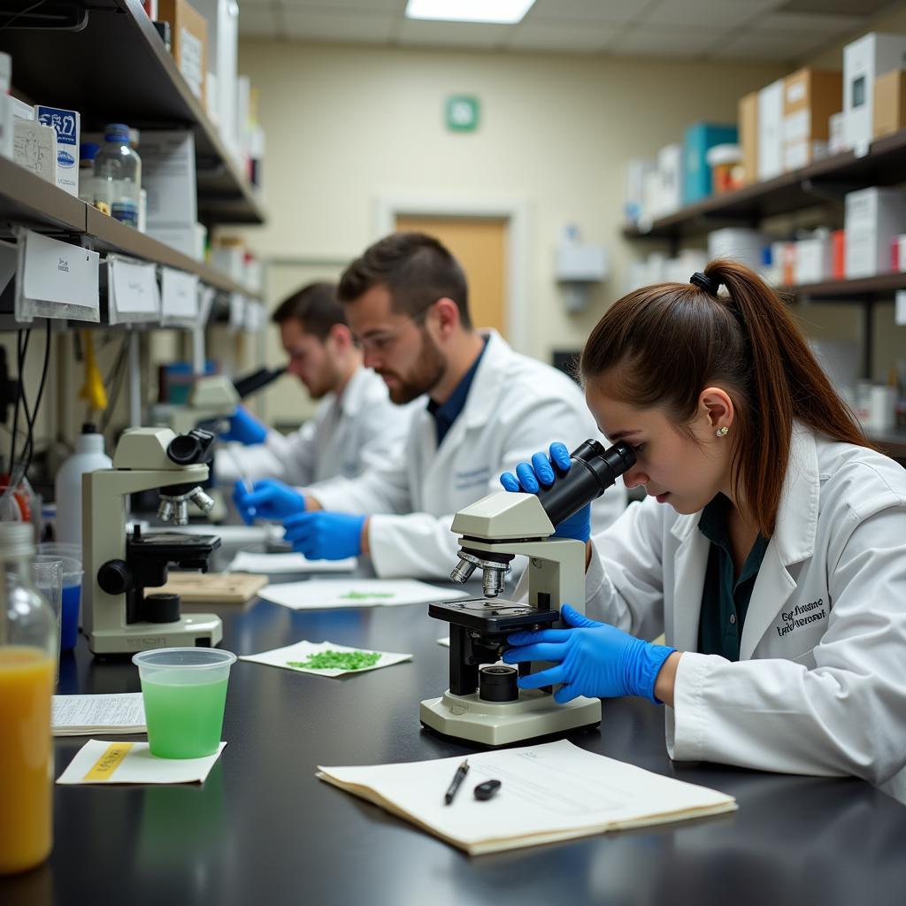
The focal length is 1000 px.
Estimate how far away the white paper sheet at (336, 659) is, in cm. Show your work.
Opposite edges: (240, 660), (411, 656)
Actual span across the view ≈ 26.5 cm
Apparent span = √((411 − 240)² + (660 − 656)²) = 171 px
Distance from the camera = focal length × actual span ÷ apparent span = 1000 × 26.5 ÷ 171 = 155.0 cm
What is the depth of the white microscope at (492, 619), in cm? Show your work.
Opposite edges: (588, 440), (549, 736)
Actual span across the view ≈ 35.7 cm
Apparent span = √((588 − 549)² + (736 − 440)²) = 299 px
Distance from the camera = focal length × actual span ÷ apparent span = 1000 × 35.7 ÷ 299 = 119.4 cm
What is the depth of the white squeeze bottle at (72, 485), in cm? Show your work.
Opposite edges: (98, 431), (56, 542)
Actual span across the view ≈ 21.2 cm
Apparent span = √((98 − 56)² + (542 − 431)²) = 119 px
Distance from the camera = focal length × actual span ÷ apparent span = 1000 × 21.2 ÷ 119 = 178.2 cm
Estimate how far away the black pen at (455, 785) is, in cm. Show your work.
Opposite edges: (467, 761), (445, 805)
Actual span across the view ≈ 5.0 cm
Apparent span = √((467 − 445)² + (805 − 761)²) = 49 px
Distance from the camera = focal length × actual span ÷ apparent span = 1000 × 5.0 ÷ 49 = 102.0 cm
